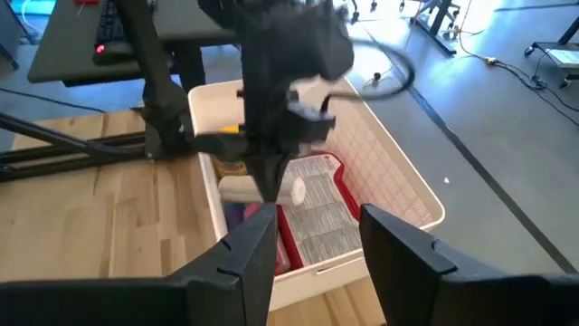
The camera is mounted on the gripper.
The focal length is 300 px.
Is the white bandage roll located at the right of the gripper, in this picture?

no

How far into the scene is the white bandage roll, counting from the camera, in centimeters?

52 cm

